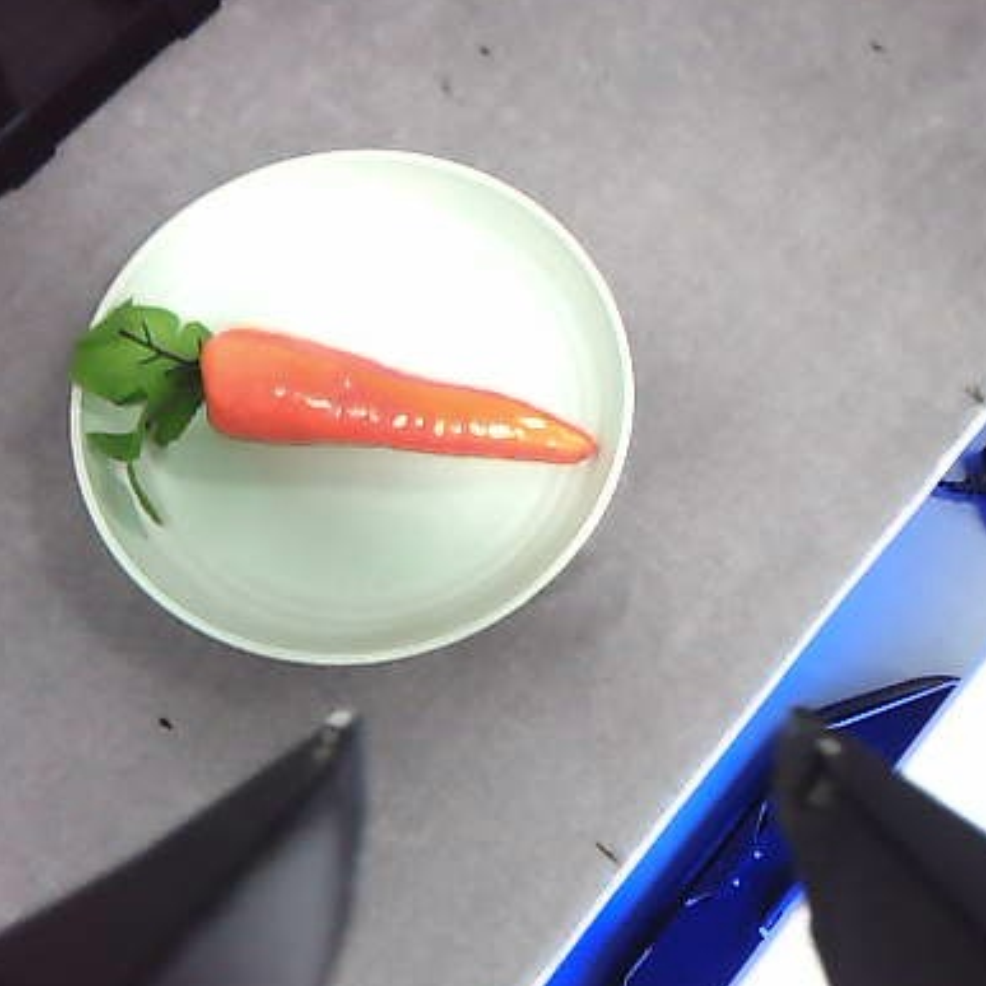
Should the camera pan left to bring the plate at pixel <309, 554> to the centre of the shot? Answer: Yes.
If the carrot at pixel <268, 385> were slid sideways to the nearer side edge of the photo, which edge would it reach, right or left? Answer: Left.
If each half of the frame held a separate inventory, which half's inventory, right or left, would be missing the carrot? Answer: Right.
